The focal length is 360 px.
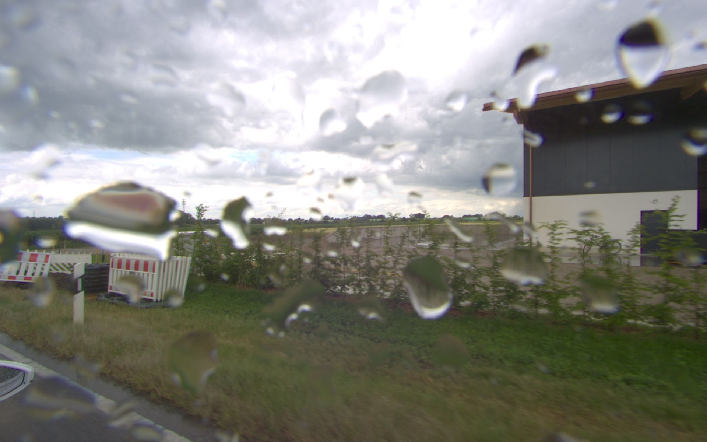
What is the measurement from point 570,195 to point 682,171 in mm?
4702

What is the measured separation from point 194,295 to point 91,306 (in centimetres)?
236

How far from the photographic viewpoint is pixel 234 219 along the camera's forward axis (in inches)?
430

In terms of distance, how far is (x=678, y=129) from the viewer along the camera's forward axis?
1739cm

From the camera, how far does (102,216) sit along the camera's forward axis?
2023 cm

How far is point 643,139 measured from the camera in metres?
18.1

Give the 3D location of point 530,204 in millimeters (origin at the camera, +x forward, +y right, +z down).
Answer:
(20850, 10166, -1302)

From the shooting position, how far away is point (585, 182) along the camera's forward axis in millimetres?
19397

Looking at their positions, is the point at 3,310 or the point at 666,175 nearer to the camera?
the point at 3,310

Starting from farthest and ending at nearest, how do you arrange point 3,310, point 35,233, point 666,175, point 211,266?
point 35,233 → point 666,175 → point 211,266 → point 3,310

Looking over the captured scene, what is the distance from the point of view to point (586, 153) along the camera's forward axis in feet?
63.5

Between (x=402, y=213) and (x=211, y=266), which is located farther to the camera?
(x=211, y=266)

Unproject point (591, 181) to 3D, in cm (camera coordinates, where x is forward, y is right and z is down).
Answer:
(1925, 1268, -235)

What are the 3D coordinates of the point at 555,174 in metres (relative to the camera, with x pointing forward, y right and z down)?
(20.14, 11.22, -2.86)

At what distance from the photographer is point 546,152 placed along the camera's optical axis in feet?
66.8

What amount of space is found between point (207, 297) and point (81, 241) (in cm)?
4134

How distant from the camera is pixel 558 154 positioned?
20.0 metres

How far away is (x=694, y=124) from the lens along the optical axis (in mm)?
17069

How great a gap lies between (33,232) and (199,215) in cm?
3864

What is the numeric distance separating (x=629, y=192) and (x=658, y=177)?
52.0 inches

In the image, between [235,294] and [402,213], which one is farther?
[235,294]

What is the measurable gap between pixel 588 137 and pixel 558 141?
4.66ft

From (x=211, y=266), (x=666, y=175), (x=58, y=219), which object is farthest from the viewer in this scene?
(x=58, y=219)
